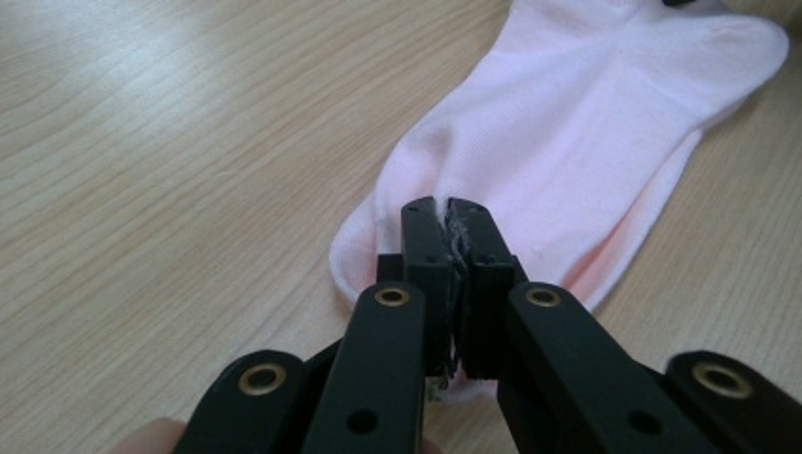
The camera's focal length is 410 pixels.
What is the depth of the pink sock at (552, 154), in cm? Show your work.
Actual size: about 7.6 cm
Edges: (462, 86), (649, 228)
Size in the image = sqrt((649 - 462)^2 + (228 - 86)^2) = 235 px
Distance from the camera = focal length * actual size / size in the image = 410 * 7.6 / 235 = 13.3 cm
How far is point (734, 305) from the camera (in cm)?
11.8
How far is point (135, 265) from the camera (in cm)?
11.1
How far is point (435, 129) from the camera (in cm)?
11.9
